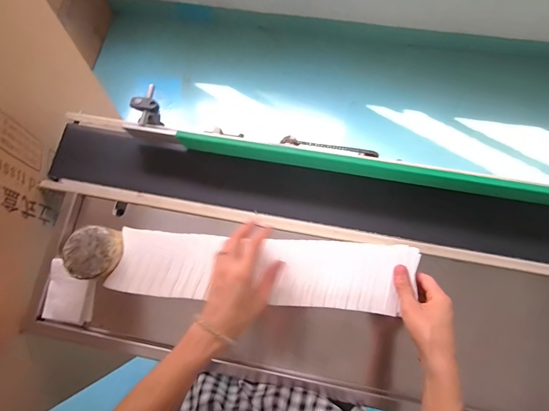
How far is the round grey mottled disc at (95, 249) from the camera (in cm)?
46.8
